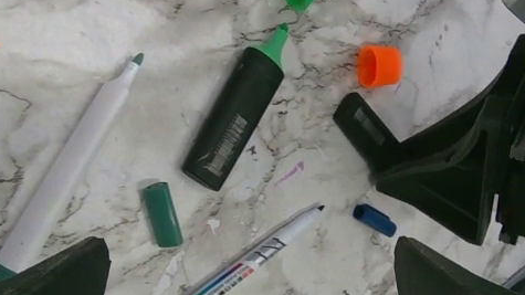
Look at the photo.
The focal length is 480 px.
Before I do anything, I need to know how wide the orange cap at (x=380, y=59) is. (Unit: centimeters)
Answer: 3.1
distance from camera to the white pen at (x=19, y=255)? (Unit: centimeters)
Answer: 18.7
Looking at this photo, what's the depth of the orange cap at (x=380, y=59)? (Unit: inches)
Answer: 12.4
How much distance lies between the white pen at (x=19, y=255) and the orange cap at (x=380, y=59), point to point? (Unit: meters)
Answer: 0.240
